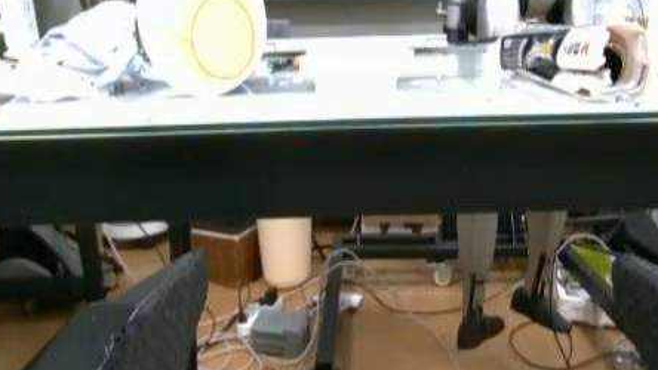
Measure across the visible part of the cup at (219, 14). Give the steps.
True span: about 9.3 cm
Edges: (135, 14), (266, 14)
Span in the image = 266 - 135 = 131 px
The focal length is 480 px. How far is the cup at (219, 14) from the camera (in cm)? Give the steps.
Depth = focal length * true span / span in the image = 480 * 9.3 / 131 = 34.1 cm
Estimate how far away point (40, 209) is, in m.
0.294
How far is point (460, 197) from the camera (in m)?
0.288
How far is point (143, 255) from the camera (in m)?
2.344
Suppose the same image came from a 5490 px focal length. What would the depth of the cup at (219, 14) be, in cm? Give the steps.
Depth = focal length * true span / span in the image = 5490 * 9.3 / 131 = 389.7 cm
